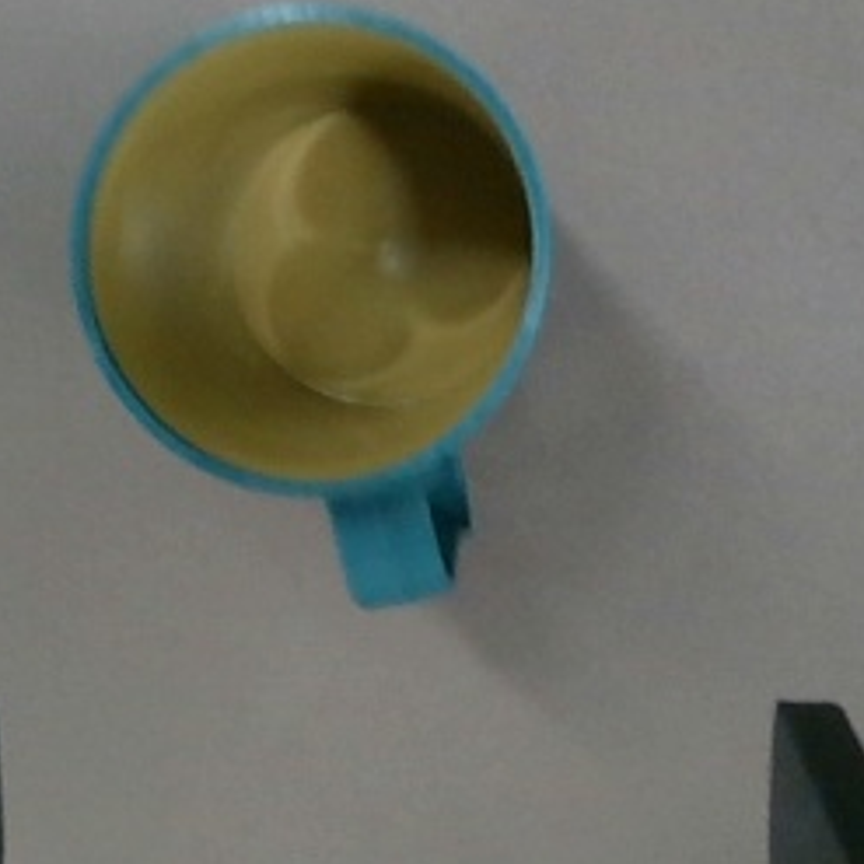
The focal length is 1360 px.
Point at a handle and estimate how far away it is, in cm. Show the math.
Pixel: (400, 533)
Edge pixels: (393, 487), (424, 595)
Span in pixels = sqrt((424 - 393)^2 + (595 - 487)^2) = 112 px
Physical span ≈ 2.1 cm
Depth = focal length * physical span / span in pixels = 1360 * 2.1 / 112 = 25.5 cm
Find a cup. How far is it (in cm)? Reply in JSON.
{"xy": [313, 218], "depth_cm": 32.4}
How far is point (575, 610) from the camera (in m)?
0.320
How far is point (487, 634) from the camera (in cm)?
32.1
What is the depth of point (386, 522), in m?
0.247
